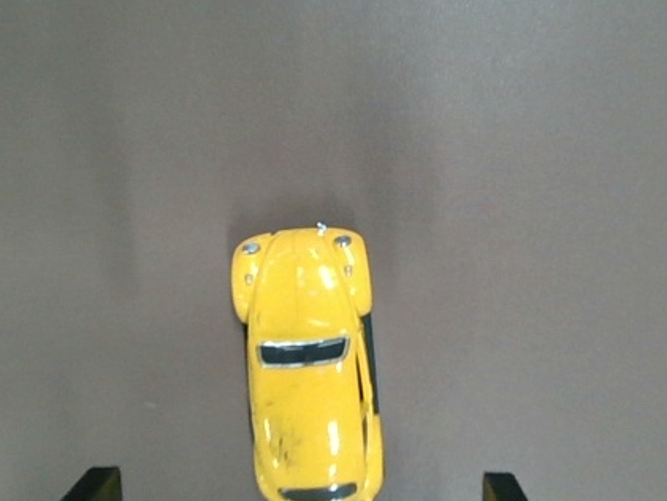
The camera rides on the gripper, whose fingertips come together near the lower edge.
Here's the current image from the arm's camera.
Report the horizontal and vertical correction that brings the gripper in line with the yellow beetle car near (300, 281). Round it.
Approximately 0 inches left and 2 inches up.
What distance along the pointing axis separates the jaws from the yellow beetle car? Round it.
Roughly 2 inches ahead of the tips.
